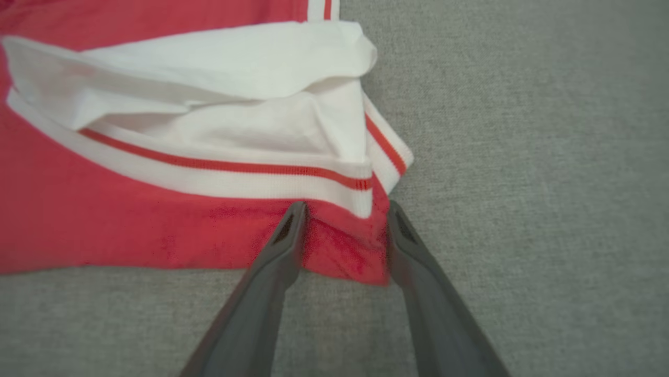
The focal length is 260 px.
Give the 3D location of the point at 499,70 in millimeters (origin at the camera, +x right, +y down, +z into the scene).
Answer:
(80, -56, 121)

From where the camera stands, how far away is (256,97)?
0.105 metres

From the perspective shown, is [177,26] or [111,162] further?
[177,26]

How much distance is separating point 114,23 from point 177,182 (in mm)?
109

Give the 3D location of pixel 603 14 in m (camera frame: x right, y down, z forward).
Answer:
(0.159, -0.102, 0.139)

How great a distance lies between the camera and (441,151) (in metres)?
0.106

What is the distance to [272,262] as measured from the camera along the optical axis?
0.074 meters

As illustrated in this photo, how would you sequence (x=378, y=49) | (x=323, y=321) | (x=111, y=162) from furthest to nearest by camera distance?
1. (x=378, y=49)
2. (x=111, y=162)
3. (x=323, y=321)

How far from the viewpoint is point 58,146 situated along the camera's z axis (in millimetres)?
109

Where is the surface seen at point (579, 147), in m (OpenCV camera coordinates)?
(0.105, -0.017, 0.105)

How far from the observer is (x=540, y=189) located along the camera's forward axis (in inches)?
3.90

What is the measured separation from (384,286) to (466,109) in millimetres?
84

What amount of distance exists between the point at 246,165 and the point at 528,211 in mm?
111

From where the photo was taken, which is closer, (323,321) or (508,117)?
(323,321)

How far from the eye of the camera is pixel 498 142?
0.107 metres

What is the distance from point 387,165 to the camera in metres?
0.101

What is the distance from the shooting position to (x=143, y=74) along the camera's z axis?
99 millimetres

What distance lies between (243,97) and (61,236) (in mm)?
93

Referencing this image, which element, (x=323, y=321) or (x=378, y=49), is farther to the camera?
(x=378, y=49)

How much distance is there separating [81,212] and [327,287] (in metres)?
0.106

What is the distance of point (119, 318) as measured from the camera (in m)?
0.087

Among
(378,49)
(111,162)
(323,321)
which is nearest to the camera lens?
(323,321)
